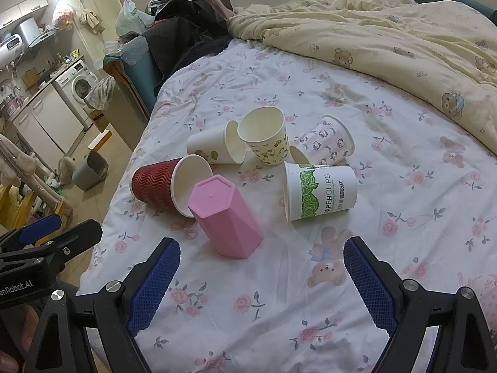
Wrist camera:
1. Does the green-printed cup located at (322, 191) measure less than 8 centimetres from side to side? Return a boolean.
true
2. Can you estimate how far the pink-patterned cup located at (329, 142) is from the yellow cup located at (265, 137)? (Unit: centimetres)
8.6 centimetres
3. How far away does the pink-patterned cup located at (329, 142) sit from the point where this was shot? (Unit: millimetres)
278 millimetres
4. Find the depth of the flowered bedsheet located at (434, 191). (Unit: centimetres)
23.7 centimetres
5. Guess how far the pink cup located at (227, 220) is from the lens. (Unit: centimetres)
21.1 centimetres
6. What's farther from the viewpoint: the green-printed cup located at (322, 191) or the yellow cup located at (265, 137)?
the yellow cup
